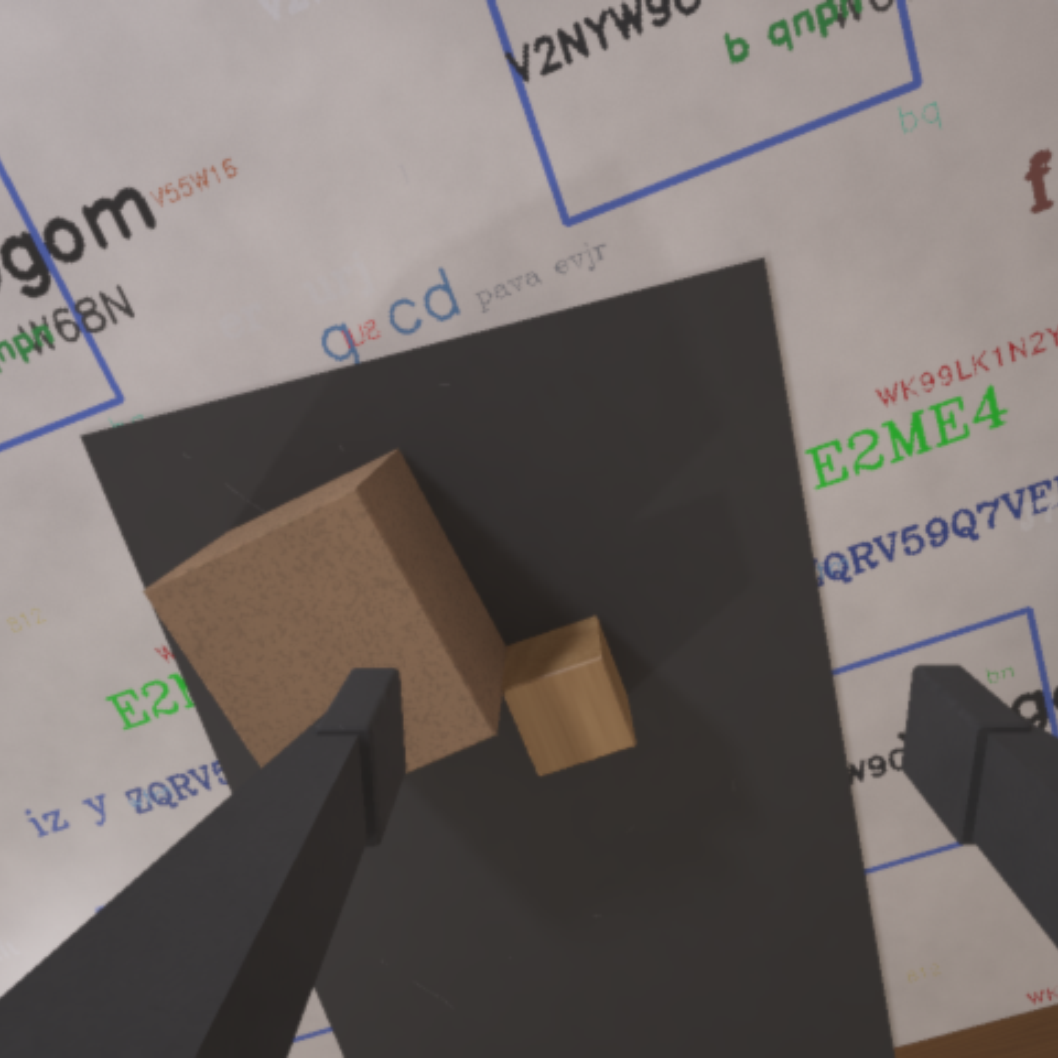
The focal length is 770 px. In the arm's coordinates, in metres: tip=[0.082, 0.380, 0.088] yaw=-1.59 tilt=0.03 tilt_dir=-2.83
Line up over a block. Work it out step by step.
Block: pixel (567, 697)
Going straight down, the gripper lands at: (596, 485)
Gap right in the picture: about -0.013 m
Gap up in the picture: about -0.072 m
Picture right, in the arm's axes = (cos(yaw), sin(yaw)) = (cos(-1.59), sin(-1.59)) = (-0.019, -1.000)
Picture up, in the arm's axes = (-sin(yaw), cos(yaw)) = (1.000, -0.019)
Move = gap right * picture right + gap up * picture up = -0.013 * (-0.019, -1.000) + (-0.072) * (1.000, -0.019) = (-0.072, 0.014) m
Target = tip + move = (0.082, 0.380) + (-0.072, 0.014) = (0.010, 0.394) m
Length of the move = sqrt((-0.072)^2 + 0.014^2) = 0.073 m
Lined up before moving (within 0.02 m)? 0.073 >= 0.02, so no
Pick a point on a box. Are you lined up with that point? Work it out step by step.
Box: pixel (340, 616)
Going straight down, the gripper lands at: (596, 485)
Gap right in the picture: about -0.087 m
Gap up in the picture: about -0.027 m
Picture right, in the arm's axes = (cos(yaw), sin(yaw)) = (cos(-1.59), sin(-1.59)) = (-0.019, -1.000)
Picture up, in the arm's axes = (-sin(yaw), cos(yaw)) = (1.000, -0.019)
Move = gap right * picture right + gap up * picture up = -0.087 * (-0.019, -1.000) + (-0.027) * (1.000, -0.019) = (-0.025, 0.088) m
Target = tip + move = (0.082, 0.380) + (-0.025, 0.088) = (0.057, 0.468) m
Length of the move = sqrt((-0.025)^2 + 0.088^2) = 0.091 m
Lined up (within 0.02 m)? 0.091 >= 0.02, so no
